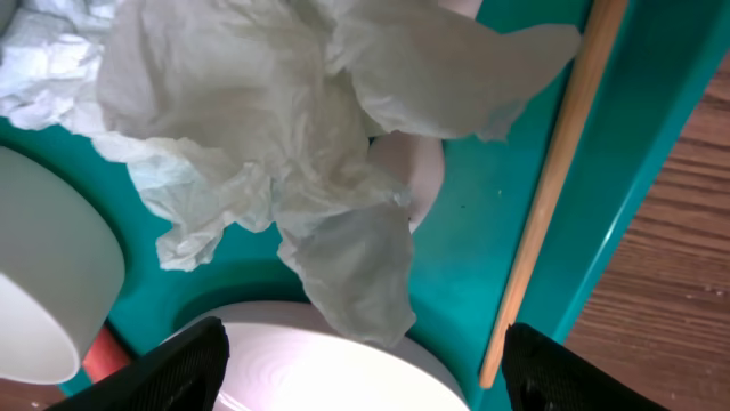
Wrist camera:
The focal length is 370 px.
The distance between the camera and the surface at 663,362 comes out to 6.7 inches.
The distance from the camera to the white utensil located at 421,182 is 4.5 inches.
Between the thin wooden stick located at 552,195 and the pale plate located at 331,365, the one that lies farther from the camera is the pale plate.
The actual distance between the crumpled white napkin located at 285,148 and the surface at 185,40 is close to 1.2 inches.
The surface at 205,259 is more remote from the camera than the crumpled white napkin located at 285,148 by 2.2 inches.
Looking through the camera, the surface at 516,386 is about 3.5 inches away.
Of the surface at 238,95 and the white bowl located at 47,298, the more remote from the camera is the white bowl located at 47,298.
Relative to the surface at 185,40, the surface at 56,232 is further back by 2.4 inches.
